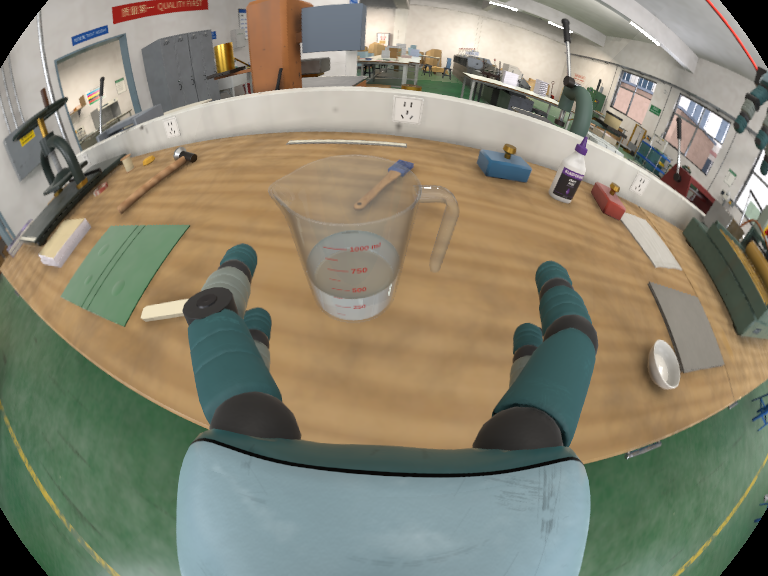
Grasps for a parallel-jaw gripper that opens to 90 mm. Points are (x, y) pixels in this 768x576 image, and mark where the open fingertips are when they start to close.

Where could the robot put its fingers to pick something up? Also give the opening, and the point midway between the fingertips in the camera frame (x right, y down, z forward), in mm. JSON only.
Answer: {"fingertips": [[640, 352], [661, 399]], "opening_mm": 86, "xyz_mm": [409, 134, 244]}

